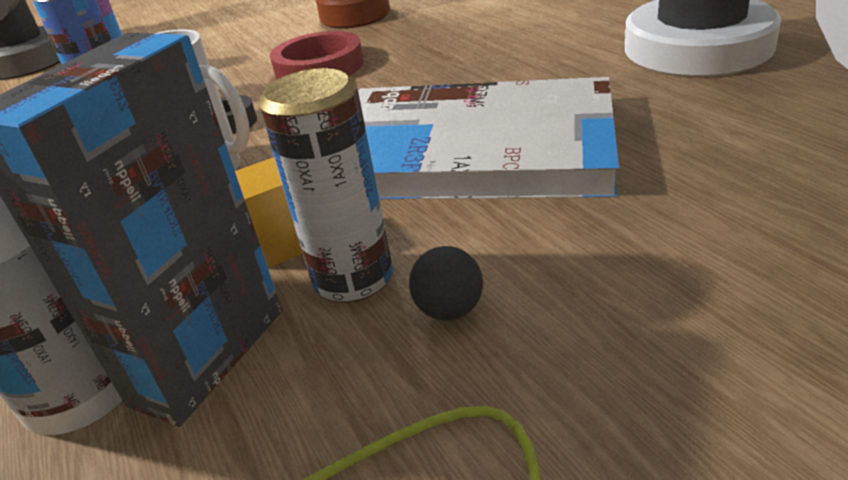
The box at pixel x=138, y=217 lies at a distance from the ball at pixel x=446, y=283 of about 16 centimeters.
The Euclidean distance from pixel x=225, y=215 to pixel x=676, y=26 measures 47 centimeters.
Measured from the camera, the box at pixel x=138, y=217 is 30 centimeters away.
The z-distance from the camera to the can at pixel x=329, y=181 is 36 centimeters.
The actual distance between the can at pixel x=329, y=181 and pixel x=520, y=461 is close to 17 centimeters.
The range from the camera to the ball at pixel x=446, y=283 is 36 centimeters.
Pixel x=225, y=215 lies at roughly 35 centimeters from the camera.
